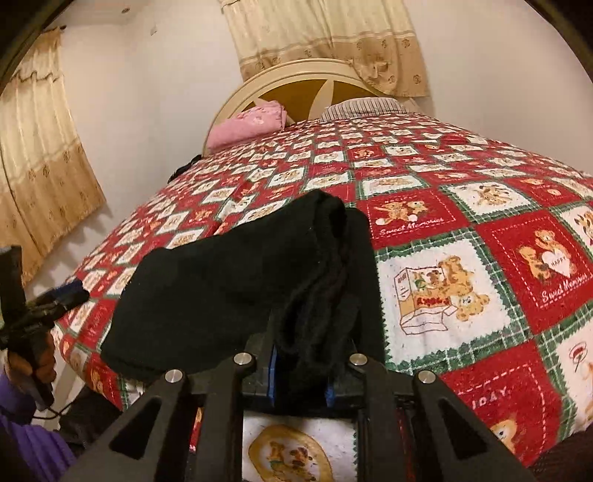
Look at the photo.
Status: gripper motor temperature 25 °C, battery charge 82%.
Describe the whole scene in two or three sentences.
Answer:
A gripper holds a dark piece of fabric over a bed covered with a patchwork-style bedspread. Pillows lie at the far end by a curved headboard, and light curtains hang on the pale walls. At the left edge, a hand in a purple sleeve holds another black device.
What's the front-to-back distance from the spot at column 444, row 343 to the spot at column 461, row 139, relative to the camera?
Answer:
38.6 centimetres.
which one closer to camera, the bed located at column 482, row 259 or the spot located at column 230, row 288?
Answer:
The bed.
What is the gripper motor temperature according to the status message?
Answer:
The gripper motor temperature is 25 °C.
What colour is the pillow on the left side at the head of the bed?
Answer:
Pink
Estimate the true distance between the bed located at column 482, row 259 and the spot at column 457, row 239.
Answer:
2.7 centimetres.
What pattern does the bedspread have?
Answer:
It has a patchwork of red and white squares with teddy bear pictures and green borders.
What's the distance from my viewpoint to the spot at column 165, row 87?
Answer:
157.9 centimetres.
